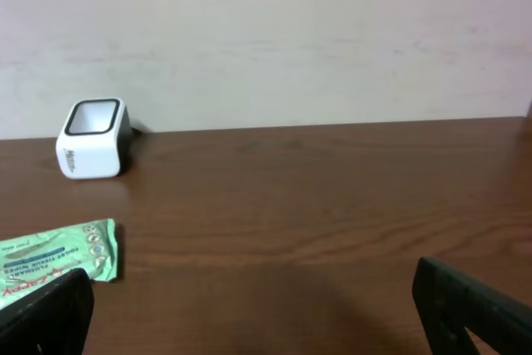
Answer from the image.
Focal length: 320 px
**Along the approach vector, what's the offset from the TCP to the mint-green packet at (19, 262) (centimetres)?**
15.5 cm

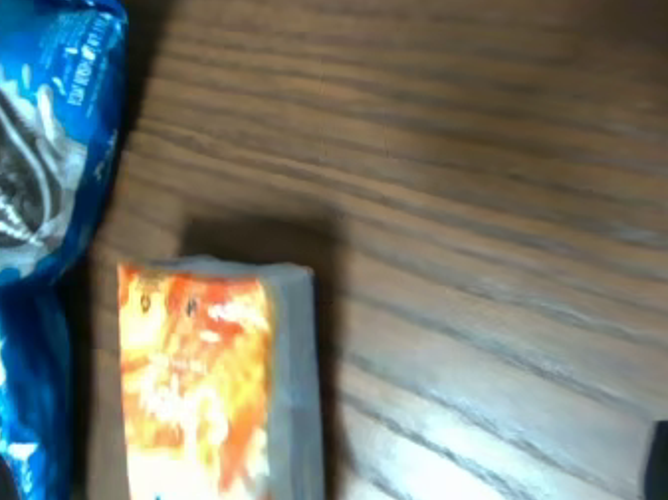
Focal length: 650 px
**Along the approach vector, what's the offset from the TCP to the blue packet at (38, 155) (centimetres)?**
10.5 cm

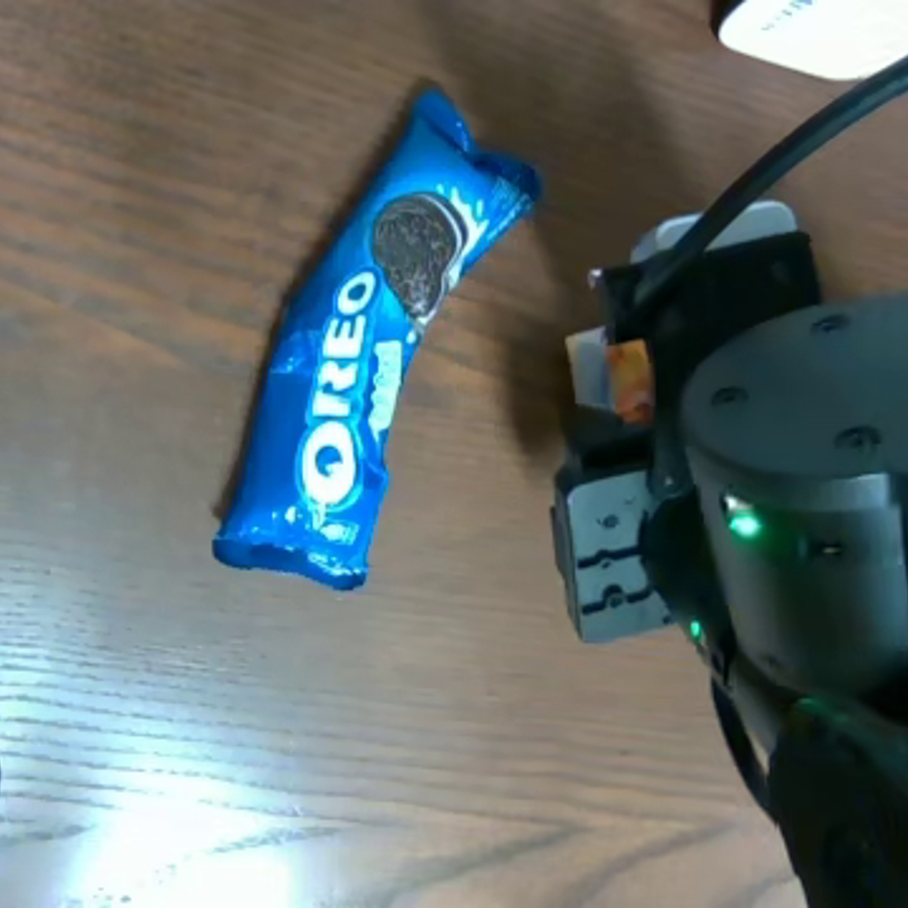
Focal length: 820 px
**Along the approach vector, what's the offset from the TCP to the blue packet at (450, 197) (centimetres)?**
24.3 cm

